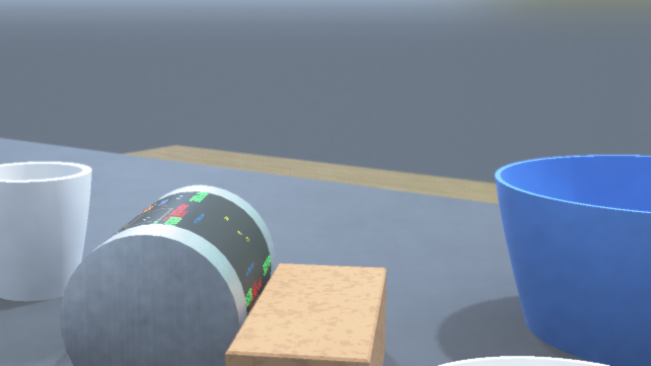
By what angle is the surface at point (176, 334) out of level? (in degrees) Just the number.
90
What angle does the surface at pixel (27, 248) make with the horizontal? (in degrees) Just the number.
81
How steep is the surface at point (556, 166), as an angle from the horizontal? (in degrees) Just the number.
82
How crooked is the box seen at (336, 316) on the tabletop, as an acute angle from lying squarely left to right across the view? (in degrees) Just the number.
84
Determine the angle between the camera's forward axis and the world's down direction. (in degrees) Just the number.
80
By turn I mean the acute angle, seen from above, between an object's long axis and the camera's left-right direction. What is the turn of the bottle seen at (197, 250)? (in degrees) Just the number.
85
